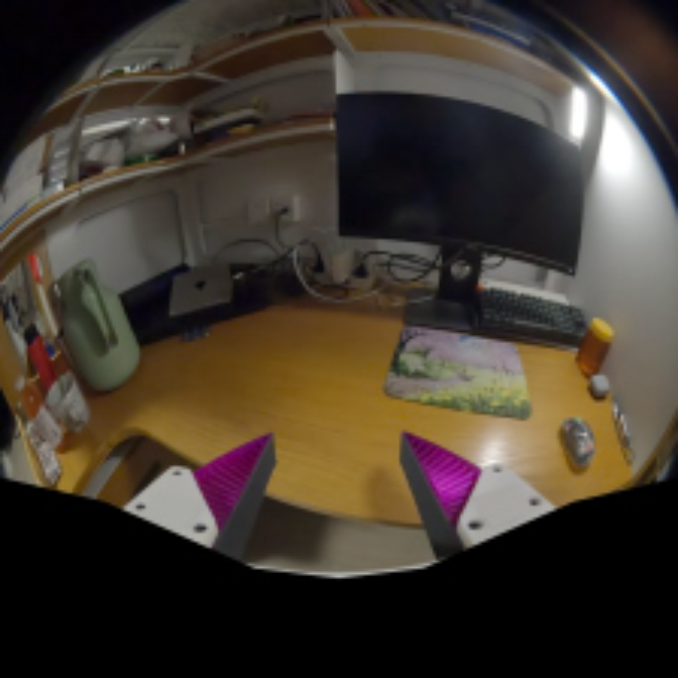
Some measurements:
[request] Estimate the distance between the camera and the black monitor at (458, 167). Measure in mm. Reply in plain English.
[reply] Looks like 385 millimeters.
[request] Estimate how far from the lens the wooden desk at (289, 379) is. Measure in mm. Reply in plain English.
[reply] I'd estimate 446 millimeters.
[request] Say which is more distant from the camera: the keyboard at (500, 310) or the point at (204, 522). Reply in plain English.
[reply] My answer is the keyboard at (500, 310).
